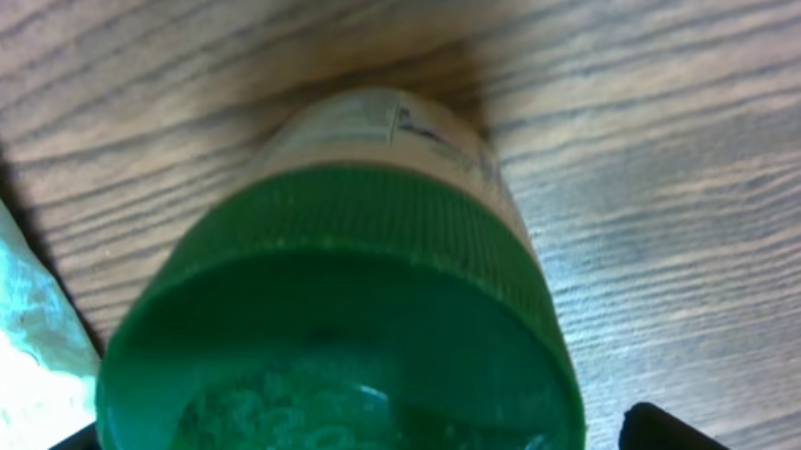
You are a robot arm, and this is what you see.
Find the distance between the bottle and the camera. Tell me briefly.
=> Around 62 mm.
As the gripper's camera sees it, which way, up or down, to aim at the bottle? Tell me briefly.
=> Camera frame says up.
